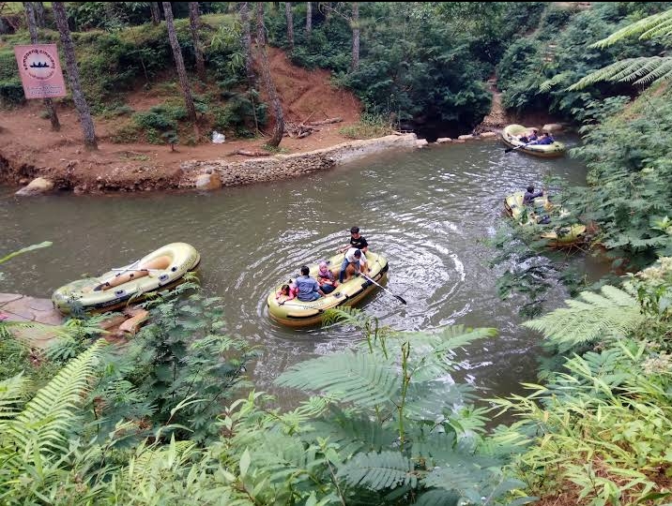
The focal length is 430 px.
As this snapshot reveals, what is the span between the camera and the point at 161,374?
160 inches

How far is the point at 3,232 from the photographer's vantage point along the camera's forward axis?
1180cm

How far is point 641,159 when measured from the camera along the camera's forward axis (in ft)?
23.3

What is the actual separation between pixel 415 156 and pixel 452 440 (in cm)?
1683

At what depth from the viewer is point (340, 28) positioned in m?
22.9

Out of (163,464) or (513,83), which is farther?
(513,83)

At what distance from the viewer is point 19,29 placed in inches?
874

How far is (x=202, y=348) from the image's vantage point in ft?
14.0

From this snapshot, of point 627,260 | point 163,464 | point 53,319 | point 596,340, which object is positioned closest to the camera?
point 163,464

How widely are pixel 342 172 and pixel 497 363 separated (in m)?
10.7

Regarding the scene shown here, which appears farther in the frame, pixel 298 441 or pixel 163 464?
pixel 163 464

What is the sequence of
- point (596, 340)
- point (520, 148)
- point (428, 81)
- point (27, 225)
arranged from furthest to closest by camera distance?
1. point (428, 81)
2. point (520, 148)
3. point (27, 225)
4. point (596, 340)

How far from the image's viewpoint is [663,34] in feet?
17.1

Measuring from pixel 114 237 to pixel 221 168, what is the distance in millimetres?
4815

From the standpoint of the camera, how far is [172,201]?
13.5m

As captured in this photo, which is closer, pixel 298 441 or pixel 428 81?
pixel 298 441

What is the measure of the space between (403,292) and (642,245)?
443cm

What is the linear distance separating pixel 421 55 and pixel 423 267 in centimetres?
1646

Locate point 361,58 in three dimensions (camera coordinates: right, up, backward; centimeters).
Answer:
(133, 1007, -2225)

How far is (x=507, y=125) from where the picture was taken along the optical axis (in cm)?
2261

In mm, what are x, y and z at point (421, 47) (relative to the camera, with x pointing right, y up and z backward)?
(4349, 10432, -21797)

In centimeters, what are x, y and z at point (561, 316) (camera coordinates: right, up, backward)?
(191, -54, -364)

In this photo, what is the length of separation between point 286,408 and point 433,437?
4.54 meters
